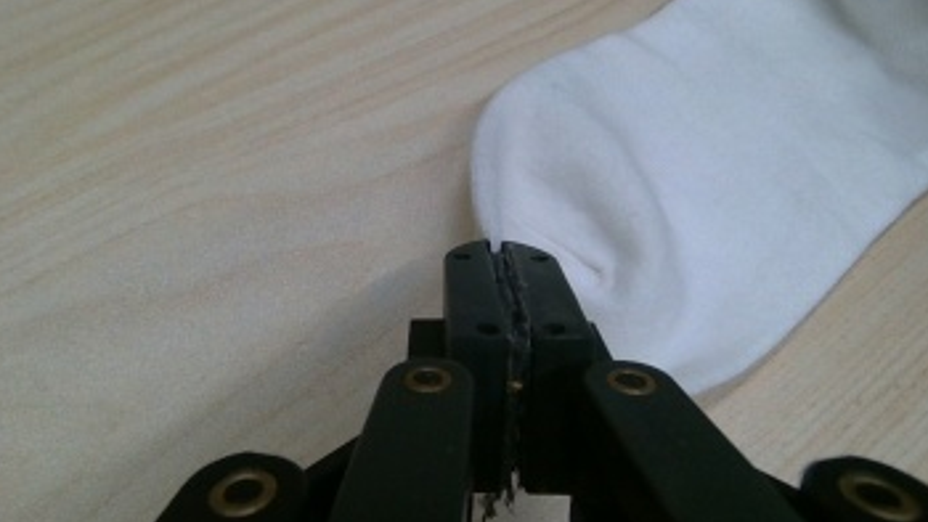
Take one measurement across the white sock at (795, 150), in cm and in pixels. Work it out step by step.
Physical size ≈ 8.2 cm
Edges: (671, 5), (871, 238)
Size in the image = √((871 − 671)² + (238 − 5)²) = 307 px
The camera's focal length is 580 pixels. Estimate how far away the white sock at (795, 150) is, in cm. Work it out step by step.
Depth = focal length × physical size / size in the image = 580 × 8.2 / 307 = 15.5 cm
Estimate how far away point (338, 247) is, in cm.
12.2
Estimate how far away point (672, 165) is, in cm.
13.6
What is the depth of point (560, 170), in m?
0.113
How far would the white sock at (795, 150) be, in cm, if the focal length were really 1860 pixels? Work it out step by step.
Depth = focal length × physical size / size in the image = 1860 × 8.2 / 307 = 49.7 cm
